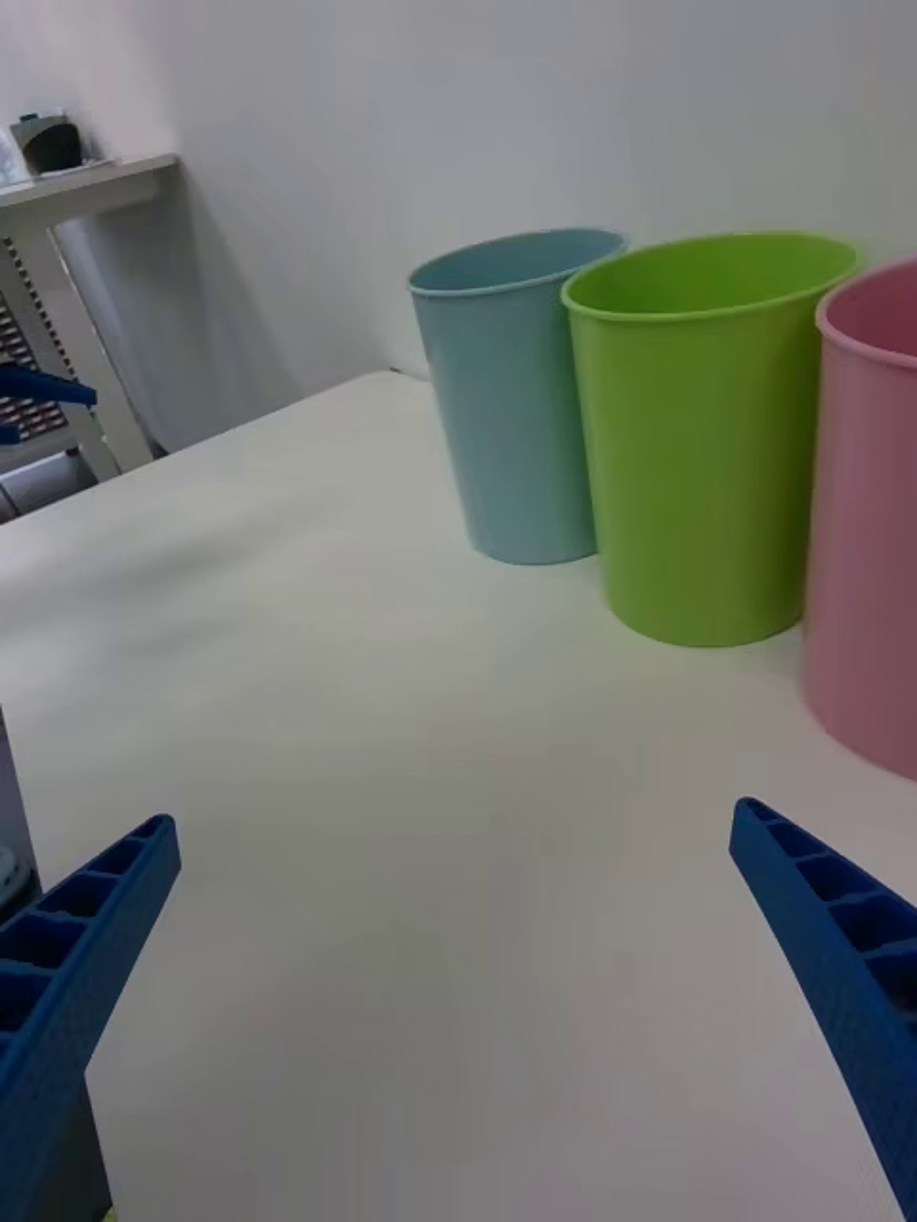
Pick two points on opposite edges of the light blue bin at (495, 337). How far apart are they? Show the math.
True size ~ 26.4 cm
Edge pixels: (517, 235), (517, 562)
Size in pixels = 562 - 235 = 327 px
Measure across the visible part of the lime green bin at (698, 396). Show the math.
True size ~ 26.8 cm
Edge pixels: (709, 237), (709, 644)
Size in pixels = 644 - 237 = 407 px
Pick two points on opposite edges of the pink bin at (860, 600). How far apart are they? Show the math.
True size ~ 24.6 cm
Edge pixels: (859, 275), (859, 753)
Size in pixels = 753 - 275 = 478 px
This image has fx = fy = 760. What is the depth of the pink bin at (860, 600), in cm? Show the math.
Distance from the camera = focal length * true size / size in pixels = 760 * 24.6 / 478 = 39.1 cm
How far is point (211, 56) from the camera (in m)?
1.059
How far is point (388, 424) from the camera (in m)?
0.943
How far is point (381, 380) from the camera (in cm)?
108.2
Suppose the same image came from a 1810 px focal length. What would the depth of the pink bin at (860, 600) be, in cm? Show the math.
Distance from the camera = focal length * true size / size in pixels = 1810 * 24.6 / 478 = 93.2 cm
